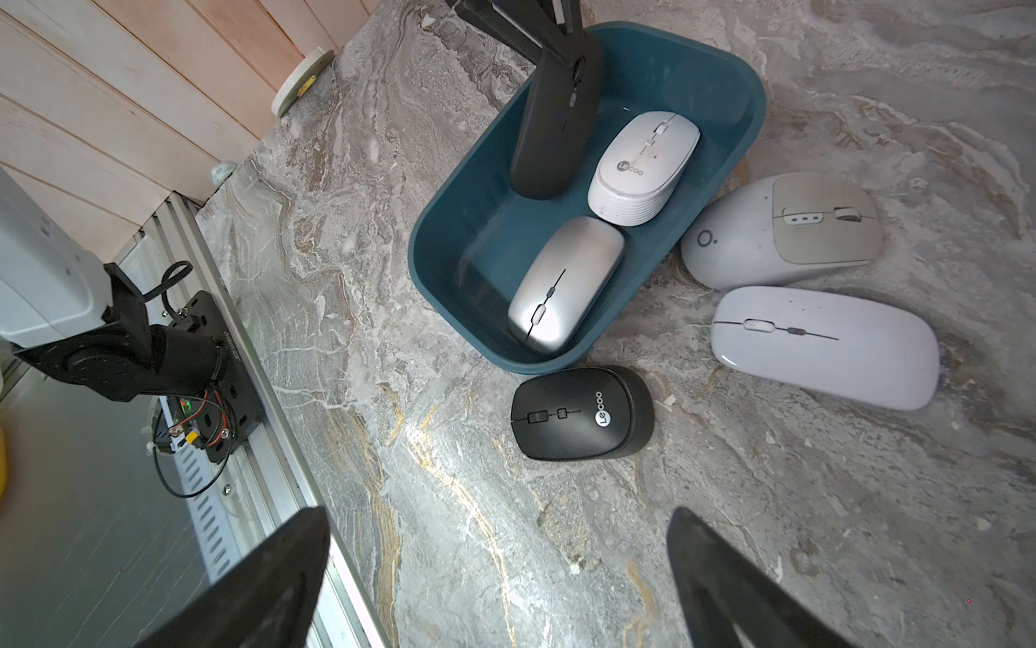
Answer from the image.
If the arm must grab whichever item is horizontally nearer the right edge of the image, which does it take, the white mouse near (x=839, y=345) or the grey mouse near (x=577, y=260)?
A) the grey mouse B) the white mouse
B) the white mouse

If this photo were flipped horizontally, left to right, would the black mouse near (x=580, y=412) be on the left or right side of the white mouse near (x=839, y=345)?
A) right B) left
A) right

